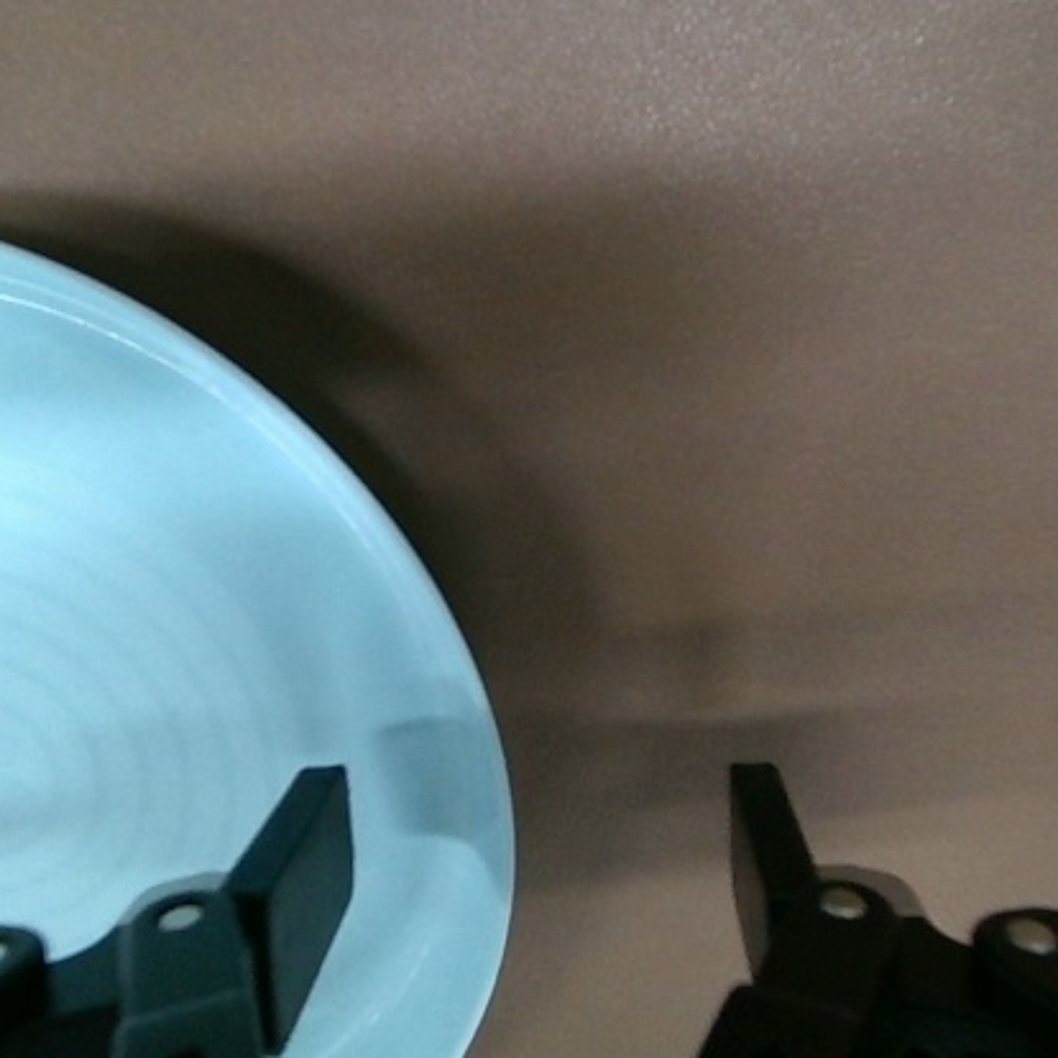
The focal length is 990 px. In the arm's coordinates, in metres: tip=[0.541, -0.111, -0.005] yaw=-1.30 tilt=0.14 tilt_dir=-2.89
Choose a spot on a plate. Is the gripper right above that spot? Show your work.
Plate: at (37, 650)
Going straight down, the gripper lands at: (540, 799)
Offset right in the image: about -0.080 m
Offset up in the image: about 0.029 m
Image right, in the arm's axes = (cos(yaw), sin(yaw)) = (cos(-1.30), sin(-1.30)) = (0.267, -0.964)
Image up, in the arm's axes = (-sin(yaw), cos(yaw)) = (0.964, 0.267)
Move = offset right * image right + offset up * image up = -0.080 * (0.267, -0.964) + 0.029 * (0.964, 0.267) = (0.007, 0.085) m
Target = tip + move = (0.541, -0.111) + (0.007, 0.085) = (0.548, -0.026) m
Length of the move = sqrt(0.007^2 + 0.085^2) = 0.085 m
Lined up (within 0.02 m)? 0.085 >= 0.02, so no
